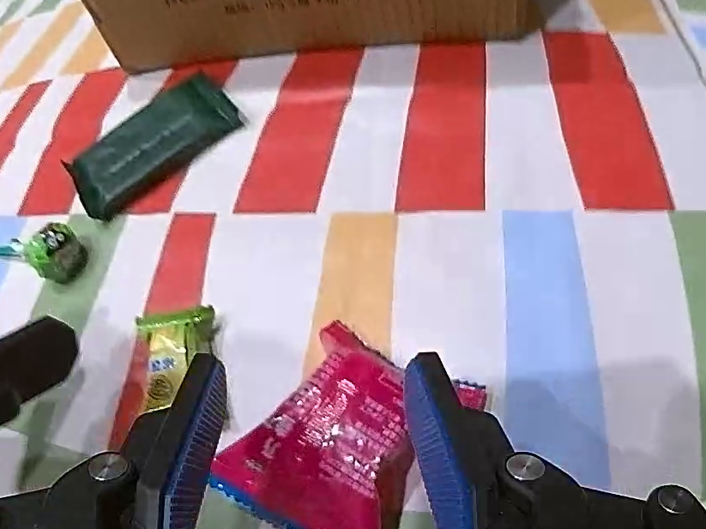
Question: After a horizontal flip of the image, would the small green-yellow candy located at [171, 355] sit on the right side of the green lollipop located at [53, 251]?
Answer: no

Question: Suppose the image is cut in two down the middle and only the left piece is saved. Is the green lollipop located at [53, 251] in the saved piece?
Answer: yes

Question: If the camera were focused on the pink packet located at [332, 447], would switching to the dark green packet located at [153, 145] mean focusing farther away?
Answer: yes

Question: Seen from the camera, does reaching the dark green packet located at [153, 145] from its right put the hand between the pink packet located at [332, 447] and the dark green packet located at [153, 145]?
Answer: yes

Question: In a top-bottom mirrored copy of this photo, which side shows the dark green packet located at [153, 145], left or right?
Answer: left

Question: Suppose the robot wants the small green-yellow candy located at [171, 355] to leave its view as fast as possible. Should it rotate the camera left or right?
Answer: right

